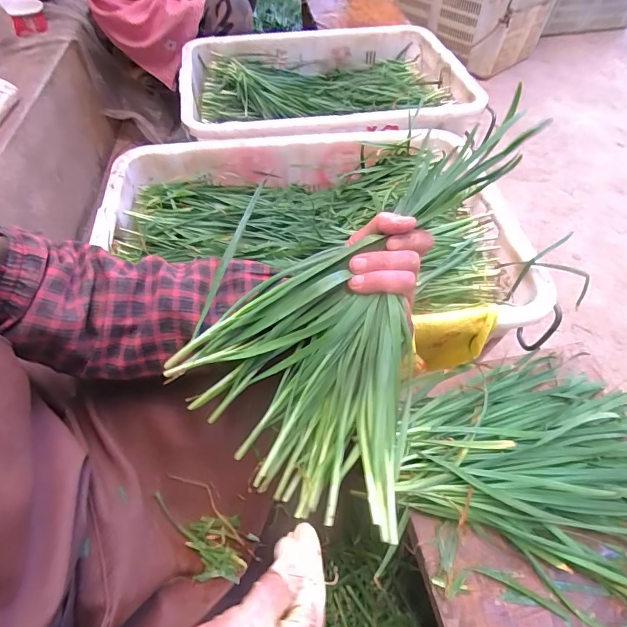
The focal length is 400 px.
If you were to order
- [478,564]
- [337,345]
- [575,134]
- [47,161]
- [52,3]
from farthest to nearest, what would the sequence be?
[575,134] → [52,3] → [47,161] → [478,564] → [337,345]

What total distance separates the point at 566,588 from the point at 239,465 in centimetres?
38.5

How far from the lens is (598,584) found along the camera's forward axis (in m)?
0.446

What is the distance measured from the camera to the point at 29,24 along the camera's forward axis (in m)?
1.070

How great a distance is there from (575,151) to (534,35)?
0.690m

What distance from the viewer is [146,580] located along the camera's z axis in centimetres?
33.8

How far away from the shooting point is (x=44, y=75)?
0.987m

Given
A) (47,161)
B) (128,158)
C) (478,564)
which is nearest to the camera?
(478,564)

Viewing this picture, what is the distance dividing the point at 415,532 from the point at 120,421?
35.4 cm

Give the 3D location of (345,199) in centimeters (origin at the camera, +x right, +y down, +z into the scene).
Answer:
(6.5, -23.3, 82.7)

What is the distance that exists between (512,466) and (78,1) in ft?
5.149

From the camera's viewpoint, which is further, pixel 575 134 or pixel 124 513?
pixel 575 134

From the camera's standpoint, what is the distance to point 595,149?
4.776 feet

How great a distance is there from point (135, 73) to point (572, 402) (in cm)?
140.4

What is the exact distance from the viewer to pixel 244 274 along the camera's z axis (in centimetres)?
38.6

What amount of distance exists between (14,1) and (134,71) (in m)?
0.307

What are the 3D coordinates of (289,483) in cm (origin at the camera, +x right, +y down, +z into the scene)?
(-2.0, 14.4, 34.1)

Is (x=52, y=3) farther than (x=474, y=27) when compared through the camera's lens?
No

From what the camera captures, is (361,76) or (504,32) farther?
(504,32)

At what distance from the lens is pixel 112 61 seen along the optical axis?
124.3cm

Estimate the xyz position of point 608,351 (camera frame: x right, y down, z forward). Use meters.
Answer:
(0.698, 0.089, 0.953)

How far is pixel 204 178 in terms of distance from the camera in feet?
2.578

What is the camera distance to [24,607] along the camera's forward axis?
239 mm
